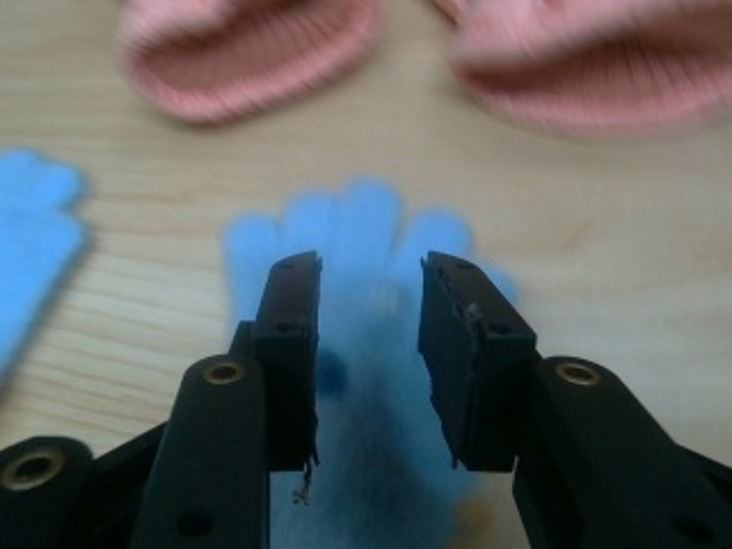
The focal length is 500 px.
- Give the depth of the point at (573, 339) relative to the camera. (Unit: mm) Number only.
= 142
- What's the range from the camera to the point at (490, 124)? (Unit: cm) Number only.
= 18.5
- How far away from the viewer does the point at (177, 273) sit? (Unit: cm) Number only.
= 15.8
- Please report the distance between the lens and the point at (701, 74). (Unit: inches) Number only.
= 6.7
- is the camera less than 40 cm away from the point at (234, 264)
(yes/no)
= yes
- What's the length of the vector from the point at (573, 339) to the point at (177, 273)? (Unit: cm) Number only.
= 12.1
